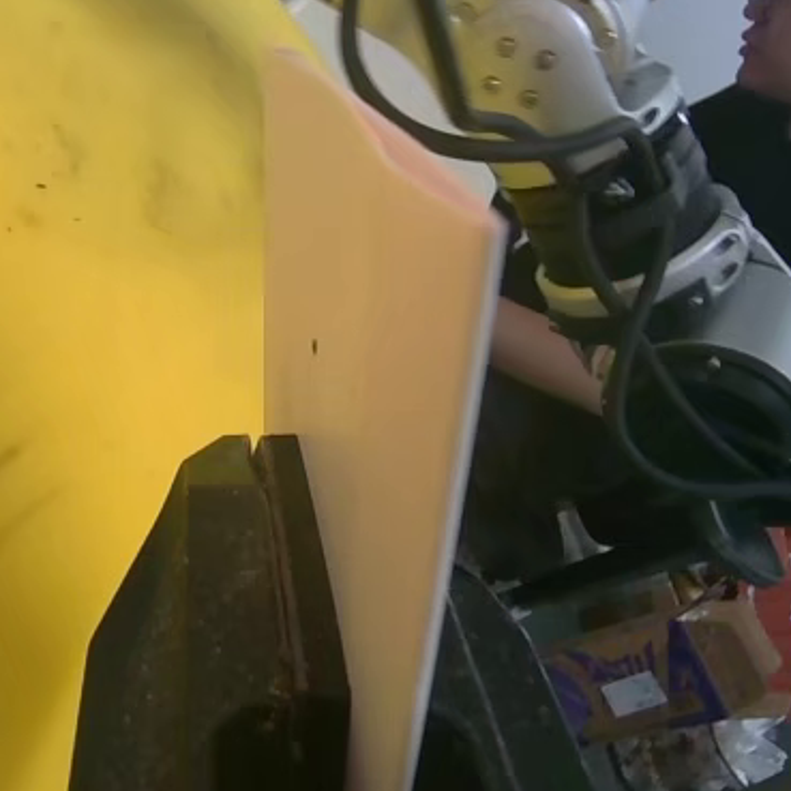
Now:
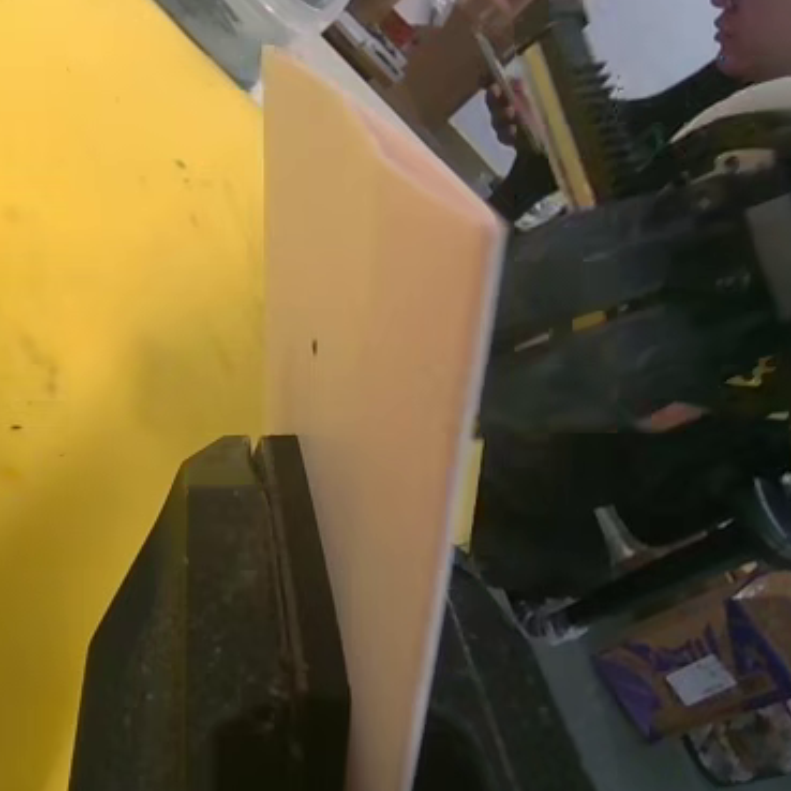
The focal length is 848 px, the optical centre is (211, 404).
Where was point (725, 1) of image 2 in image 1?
[757, 14]
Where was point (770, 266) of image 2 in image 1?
moved
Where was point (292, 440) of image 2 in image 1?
on the gripper
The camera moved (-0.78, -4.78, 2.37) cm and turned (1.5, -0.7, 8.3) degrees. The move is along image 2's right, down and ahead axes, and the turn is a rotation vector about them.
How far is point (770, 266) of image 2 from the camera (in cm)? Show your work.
In image 1: it moved, so can't triangulate
Estimated depth ≈ 12.8 cm
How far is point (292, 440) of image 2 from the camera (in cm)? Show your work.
In image 1: it moves with the camera, so can't triangulate
Estimated depth ≈ 8.3 cm
